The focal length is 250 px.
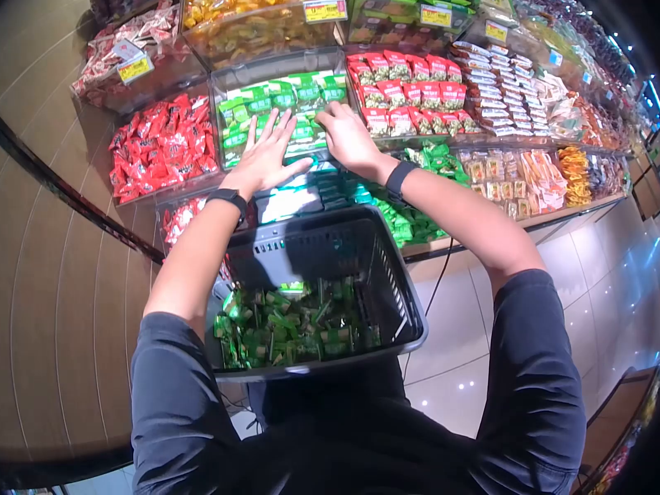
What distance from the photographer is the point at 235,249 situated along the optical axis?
0.590m

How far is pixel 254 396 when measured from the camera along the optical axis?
548 millimetres

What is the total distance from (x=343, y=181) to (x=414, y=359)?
0.903 m

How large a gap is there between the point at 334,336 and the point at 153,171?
550 mm

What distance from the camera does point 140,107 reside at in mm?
430

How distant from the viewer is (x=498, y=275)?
24.4 centimetres

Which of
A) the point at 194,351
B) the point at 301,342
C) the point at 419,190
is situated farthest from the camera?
the point at 301,342

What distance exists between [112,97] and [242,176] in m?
0.430

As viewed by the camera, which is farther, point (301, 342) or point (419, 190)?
point (301, 342)

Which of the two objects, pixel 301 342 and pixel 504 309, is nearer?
pixel 504 309

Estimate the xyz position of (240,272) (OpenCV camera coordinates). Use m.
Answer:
(-0.233, 0.066, 0.633)

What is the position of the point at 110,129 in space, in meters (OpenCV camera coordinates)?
(-0.537, -0.300, 0.401)

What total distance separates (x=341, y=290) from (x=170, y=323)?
508 millimetres

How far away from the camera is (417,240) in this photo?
645 millimetres

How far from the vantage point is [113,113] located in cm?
40.2

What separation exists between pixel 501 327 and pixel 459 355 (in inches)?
39.65

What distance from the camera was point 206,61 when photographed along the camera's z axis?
0.396m

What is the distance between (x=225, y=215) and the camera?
314mm

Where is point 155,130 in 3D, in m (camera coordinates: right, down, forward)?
(-0.389, -0.272, 0.431)

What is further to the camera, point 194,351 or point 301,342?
point 301,342

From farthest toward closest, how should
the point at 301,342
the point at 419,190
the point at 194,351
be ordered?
the point at 301,342
the point at 419,190
the point at 194,351

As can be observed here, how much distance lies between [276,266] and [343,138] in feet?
1.205

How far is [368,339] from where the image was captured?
575mm
